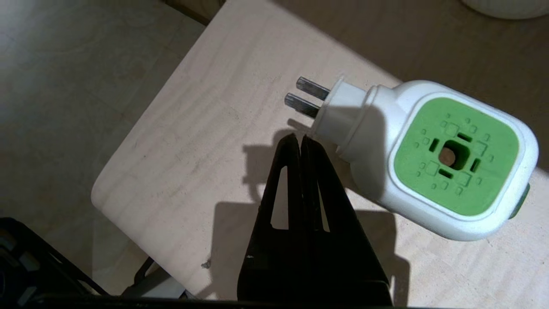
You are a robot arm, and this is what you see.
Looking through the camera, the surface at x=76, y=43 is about 117.5 cm away.
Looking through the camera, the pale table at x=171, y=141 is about 20.8 cm away.
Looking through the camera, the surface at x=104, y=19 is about 117.5 cm away.
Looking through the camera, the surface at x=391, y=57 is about 18.4 cm away.
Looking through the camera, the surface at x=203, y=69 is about 20.6 cm away.
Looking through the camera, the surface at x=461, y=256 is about 17.4 cm away.
